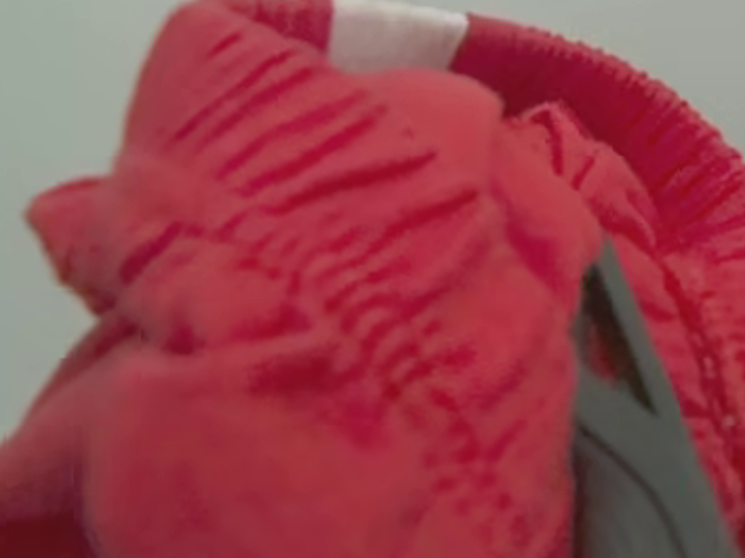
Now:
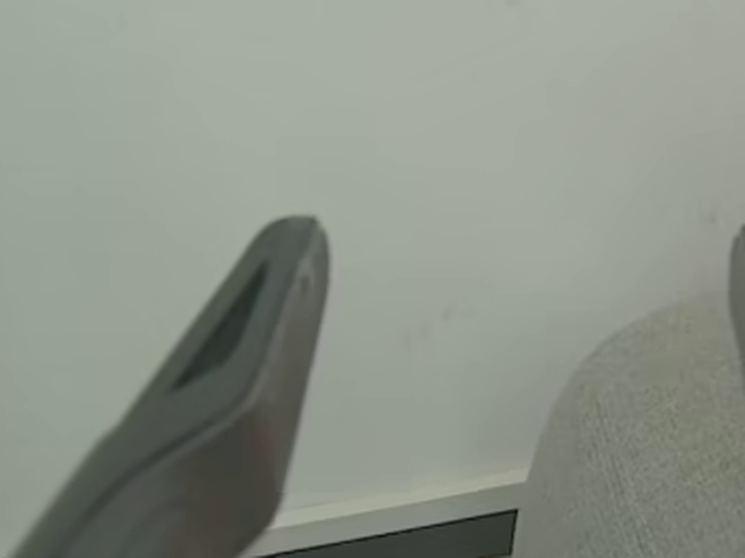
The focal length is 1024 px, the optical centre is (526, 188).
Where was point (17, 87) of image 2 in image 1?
out of view
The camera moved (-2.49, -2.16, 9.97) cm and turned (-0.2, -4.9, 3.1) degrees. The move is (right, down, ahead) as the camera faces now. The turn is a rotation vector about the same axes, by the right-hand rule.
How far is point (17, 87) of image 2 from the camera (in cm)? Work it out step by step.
In image 1: out of view, so can't triangulate
Estimated depth ≈ 58.2 cm
